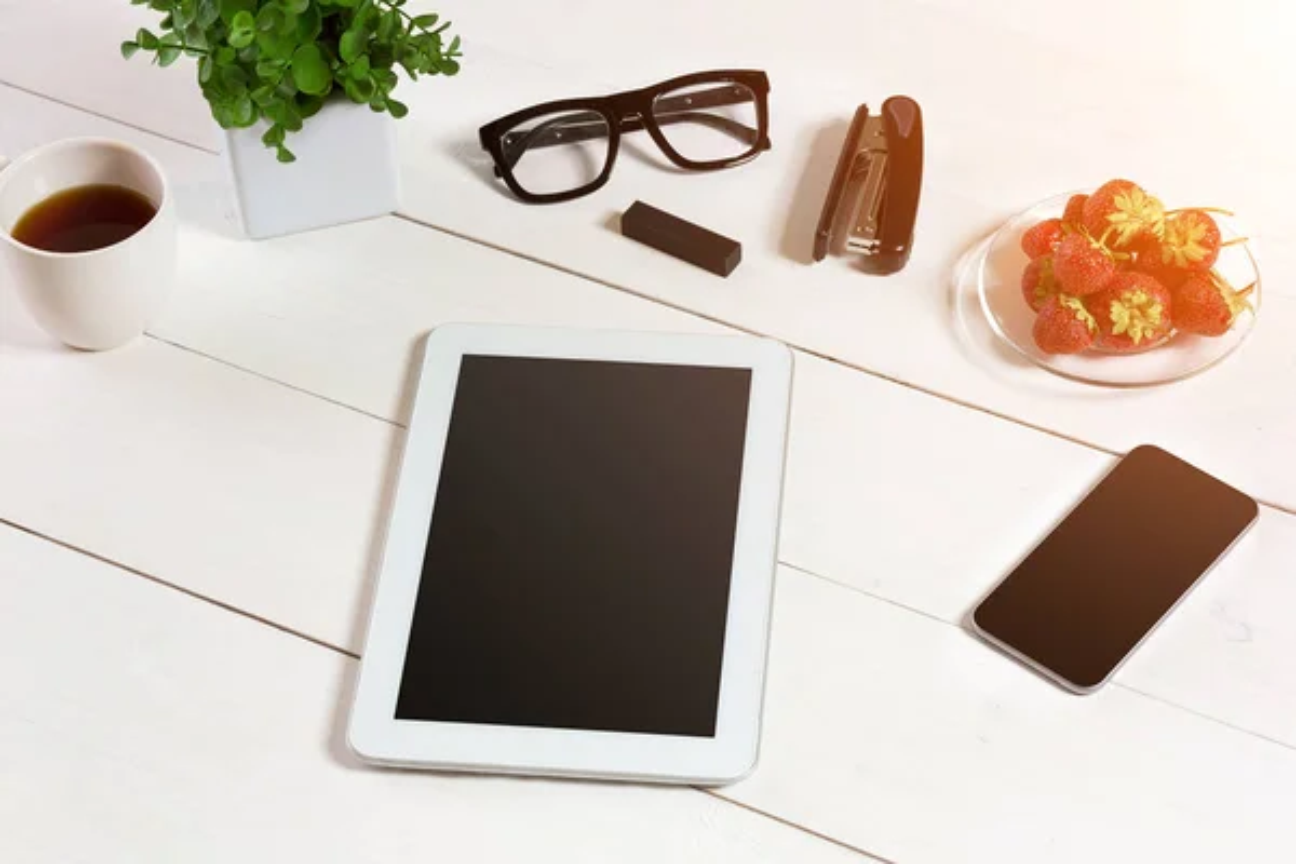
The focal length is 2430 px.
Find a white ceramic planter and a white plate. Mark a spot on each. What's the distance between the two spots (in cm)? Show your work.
White ceramic planter: at (316, 173), depth ~ 119.2 cm
White plate: at (1096, 361), depth ~ 115.5 cm
Difference across the image ~ 38.6 cm
Depth difference = 119.2 - 115.5 = 3.7 cm
Total distance = sqrt(difference across the image**2 + depth difference**2) = sqrt(38.6**2 + 3.7**2) = 38.8 cm
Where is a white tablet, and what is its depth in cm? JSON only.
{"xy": [582, 558], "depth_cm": 108.6}
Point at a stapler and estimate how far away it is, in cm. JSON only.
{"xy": [875, 186], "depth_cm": 120.4}
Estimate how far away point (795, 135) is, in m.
1.25
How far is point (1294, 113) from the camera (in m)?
1.27
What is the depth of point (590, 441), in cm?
112.4
